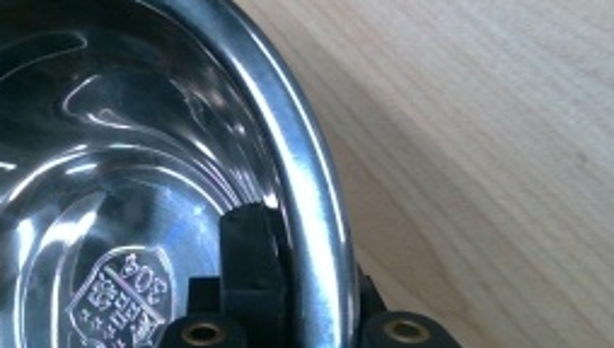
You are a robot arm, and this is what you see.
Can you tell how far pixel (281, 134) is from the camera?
7.7 cm from the camera.

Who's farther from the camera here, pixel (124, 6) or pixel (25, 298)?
Pixel (25, 298) is the more distant one.

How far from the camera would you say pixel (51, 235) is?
Depth: 12.8 cm.

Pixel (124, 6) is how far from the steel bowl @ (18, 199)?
It's about 7.1 cm.

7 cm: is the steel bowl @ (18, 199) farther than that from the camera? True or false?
True.

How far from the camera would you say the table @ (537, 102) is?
Approximately 12.1 cm.

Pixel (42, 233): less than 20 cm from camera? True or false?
True.

